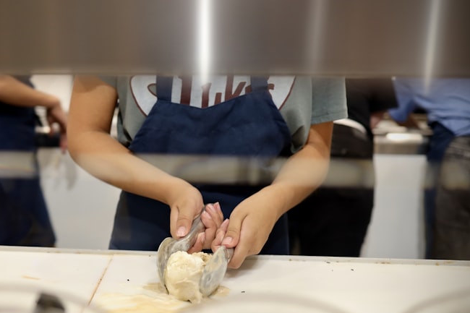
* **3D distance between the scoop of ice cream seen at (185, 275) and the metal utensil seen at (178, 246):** 3.3 inches
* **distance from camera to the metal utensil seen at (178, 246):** 48.2 inches
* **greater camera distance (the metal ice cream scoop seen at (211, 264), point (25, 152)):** Point (25, 152)
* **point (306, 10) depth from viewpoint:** 27.8 inches
